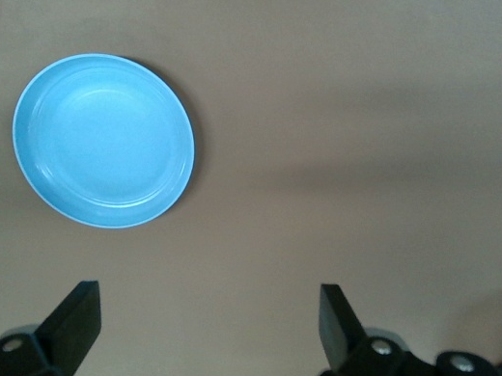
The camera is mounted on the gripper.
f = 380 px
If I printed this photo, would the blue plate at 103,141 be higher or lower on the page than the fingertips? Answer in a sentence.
In the photo, the blue plate at 103,141 appears higher than the fingertips.

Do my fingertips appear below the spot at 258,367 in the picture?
No.

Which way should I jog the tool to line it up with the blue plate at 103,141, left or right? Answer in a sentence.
In this image, the blue plate at 103,141 sits on the gripper's left.

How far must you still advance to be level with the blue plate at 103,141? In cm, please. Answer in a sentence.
The along-axis distance from the fingertips to the blue plate at 103,141 works out to 26.4 cm.

